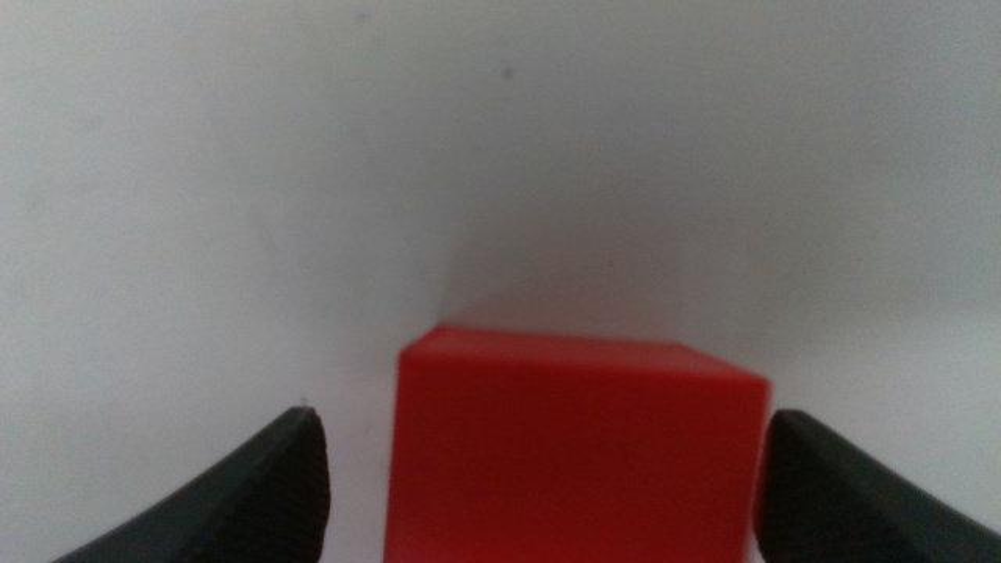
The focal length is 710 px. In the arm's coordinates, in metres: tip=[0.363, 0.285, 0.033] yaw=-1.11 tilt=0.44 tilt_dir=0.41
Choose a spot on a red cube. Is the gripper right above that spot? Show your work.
Red cube: pixel (579, 454)
Where the gripper would land: (533, 476)
Offset right in the image ≈ 0.006 m
Offset up in the image ≈ 0.006 m
Image right, in the arm's axes = (cos(yaw), sin(yaw)) = (cos(-1.11), sin(-1.11)) = (0.445, -0.896)
Image up, in the arm's axes = (-sin(yaw), cos(yaw)) = (0.896, 0.445)
Move = offset right × image right + offset up × image up = 0.006 × (0.445, -0.896) + 0.006 × (0.896, 0.445) = (0.008, -0.003) m
New position = tip + move = (0.363, 0.285) + (0.008, -0.003) = (0.371, 0.282) m
Distance to move = √(0.008² + (-0.003)²) = 0.009 m
Lined up (within 0.02 m)? 0.009 < 0.02, so yes
